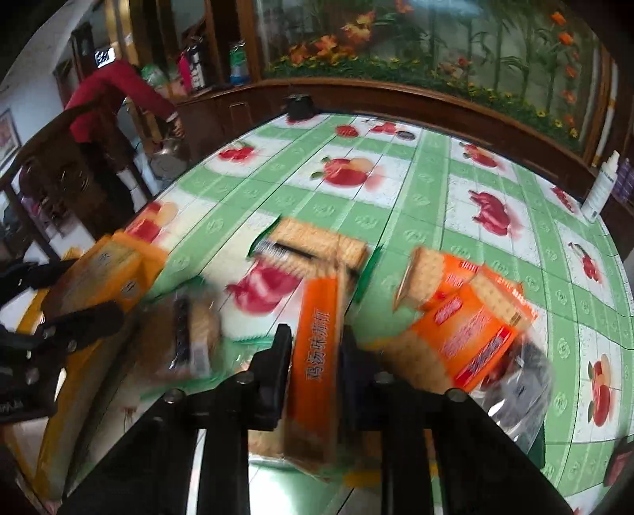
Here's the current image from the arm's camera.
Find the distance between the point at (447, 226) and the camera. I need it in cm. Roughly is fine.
23 centimetres
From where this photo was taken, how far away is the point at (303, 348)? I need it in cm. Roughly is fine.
10 centimetres
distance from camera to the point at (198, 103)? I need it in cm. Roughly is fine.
104 centimetres
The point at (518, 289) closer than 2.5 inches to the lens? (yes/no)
no
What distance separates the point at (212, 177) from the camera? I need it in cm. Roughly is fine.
33 centimetres
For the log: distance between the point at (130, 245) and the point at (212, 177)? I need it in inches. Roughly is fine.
10 inches
